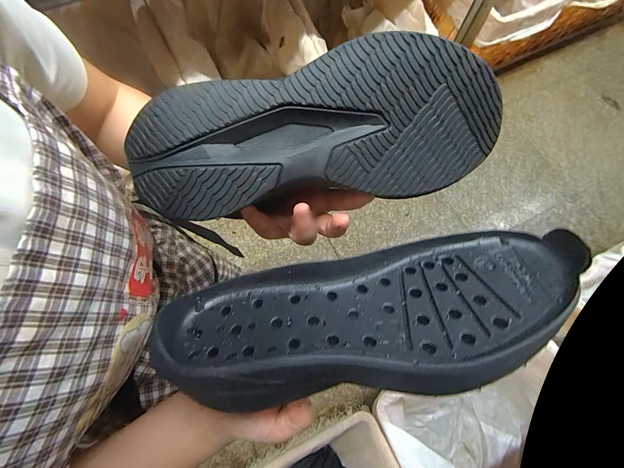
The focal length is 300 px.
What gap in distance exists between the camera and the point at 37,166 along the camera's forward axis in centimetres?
15.8

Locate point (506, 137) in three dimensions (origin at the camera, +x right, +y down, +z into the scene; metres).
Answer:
(1.065, -0.525, 1.637)

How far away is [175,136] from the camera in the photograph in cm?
20.1

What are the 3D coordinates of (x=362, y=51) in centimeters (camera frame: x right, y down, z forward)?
(3.3, -11.8, 19.5)

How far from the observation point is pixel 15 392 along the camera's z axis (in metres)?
0.151

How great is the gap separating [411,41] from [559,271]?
184 mm

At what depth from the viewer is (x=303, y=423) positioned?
0.226m

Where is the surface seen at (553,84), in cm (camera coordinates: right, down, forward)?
(143.7, -89.1, 178.7)

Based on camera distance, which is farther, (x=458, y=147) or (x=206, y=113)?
(x=458, y=147)

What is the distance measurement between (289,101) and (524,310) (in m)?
0.207

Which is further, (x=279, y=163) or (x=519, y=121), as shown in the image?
(x=519, y=121)

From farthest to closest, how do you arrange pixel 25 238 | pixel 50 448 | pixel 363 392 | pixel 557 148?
pixel 557 148 → pixel 363 392 → pixel 50 448 → pixel 25 238

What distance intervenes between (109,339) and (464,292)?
252 millimetres

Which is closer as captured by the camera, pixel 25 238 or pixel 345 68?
pixel 25 238

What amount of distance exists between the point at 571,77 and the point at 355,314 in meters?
2.429

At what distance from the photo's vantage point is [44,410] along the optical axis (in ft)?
0.534

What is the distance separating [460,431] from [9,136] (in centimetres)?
124.7

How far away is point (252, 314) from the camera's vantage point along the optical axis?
8.60 inches

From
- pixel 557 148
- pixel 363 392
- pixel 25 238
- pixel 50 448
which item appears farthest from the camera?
pixel 557 148

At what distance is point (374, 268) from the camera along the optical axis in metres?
0.234

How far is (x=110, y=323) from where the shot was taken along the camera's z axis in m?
0.206

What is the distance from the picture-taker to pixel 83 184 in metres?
0.184

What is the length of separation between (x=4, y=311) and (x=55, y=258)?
0.108 feet
